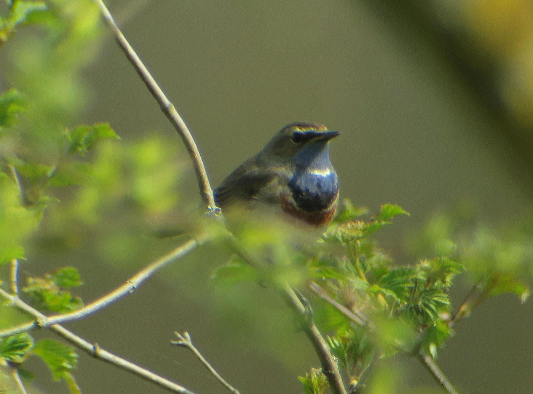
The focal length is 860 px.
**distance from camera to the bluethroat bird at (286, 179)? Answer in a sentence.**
The camera sees the bluethroat bird at (286, 179) at a depth of 50.3 centimetres.

